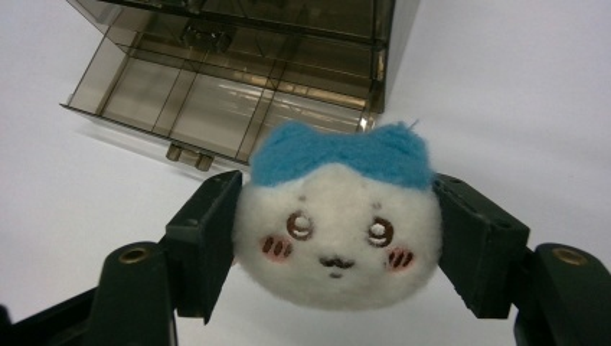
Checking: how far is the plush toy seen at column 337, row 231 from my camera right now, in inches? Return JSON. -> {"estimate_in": 2.6}
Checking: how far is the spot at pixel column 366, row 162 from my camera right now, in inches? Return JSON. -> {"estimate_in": 2.7}
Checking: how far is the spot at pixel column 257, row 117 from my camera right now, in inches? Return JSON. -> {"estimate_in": 9.0}
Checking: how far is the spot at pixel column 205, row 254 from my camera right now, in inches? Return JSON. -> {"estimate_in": 2.5}
